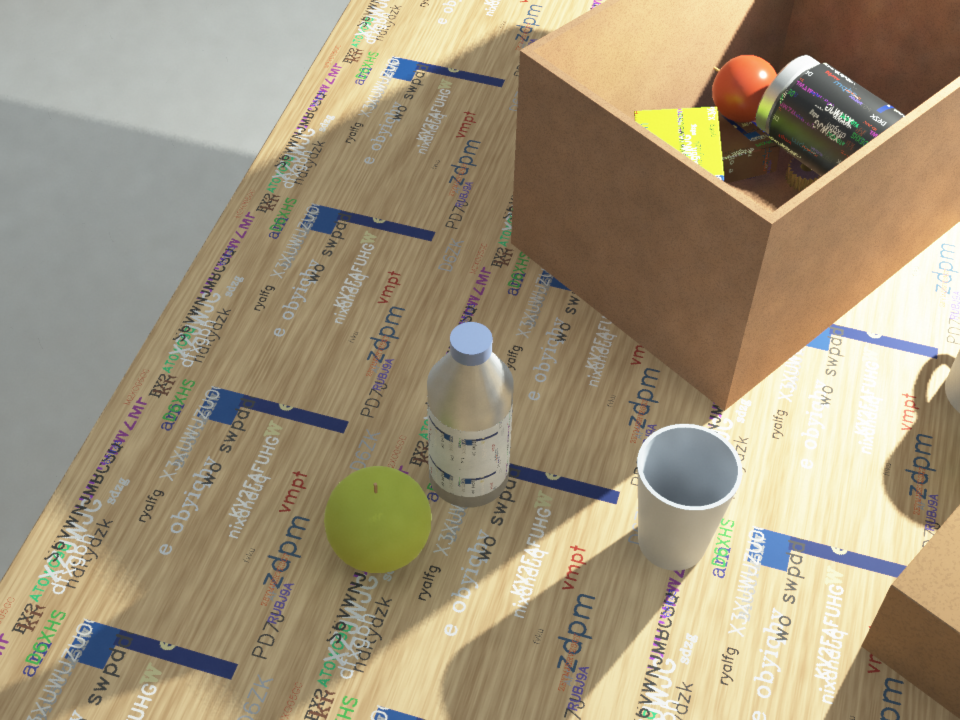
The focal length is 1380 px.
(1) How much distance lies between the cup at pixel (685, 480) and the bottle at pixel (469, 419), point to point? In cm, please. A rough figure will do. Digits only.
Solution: 18
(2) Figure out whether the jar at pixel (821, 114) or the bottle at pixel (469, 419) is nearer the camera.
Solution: bottle
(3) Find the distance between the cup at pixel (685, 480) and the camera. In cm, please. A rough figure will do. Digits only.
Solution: 105
